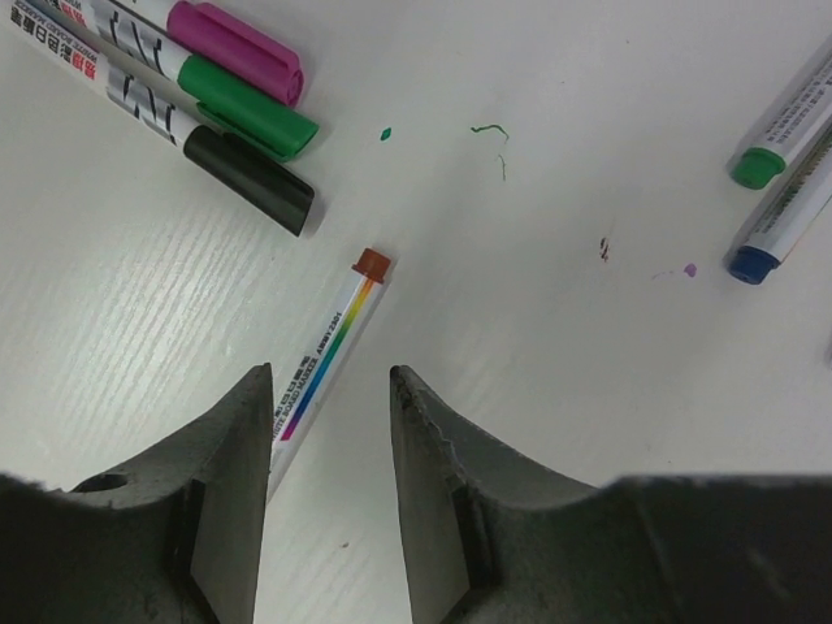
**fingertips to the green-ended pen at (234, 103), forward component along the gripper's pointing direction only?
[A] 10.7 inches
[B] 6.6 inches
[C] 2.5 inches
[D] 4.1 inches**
C

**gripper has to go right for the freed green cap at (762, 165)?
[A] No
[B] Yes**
B

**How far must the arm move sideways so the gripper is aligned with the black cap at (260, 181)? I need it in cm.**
2.0 centimeters left

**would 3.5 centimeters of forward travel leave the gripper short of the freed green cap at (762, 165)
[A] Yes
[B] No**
A

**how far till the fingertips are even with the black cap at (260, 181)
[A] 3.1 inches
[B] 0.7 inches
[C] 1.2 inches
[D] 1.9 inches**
D

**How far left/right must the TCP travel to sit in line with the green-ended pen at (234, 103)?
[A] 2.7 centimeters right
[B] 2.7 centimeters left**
B

